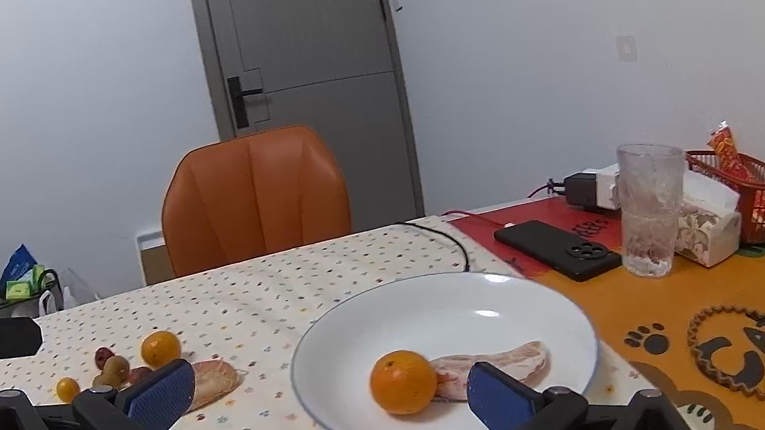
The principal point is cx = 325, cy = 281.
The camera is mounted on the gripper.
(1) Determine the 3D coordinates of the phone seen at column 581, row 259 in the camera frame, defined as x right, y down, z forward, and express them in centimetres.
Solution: (27.0, -0.2, 40.0)
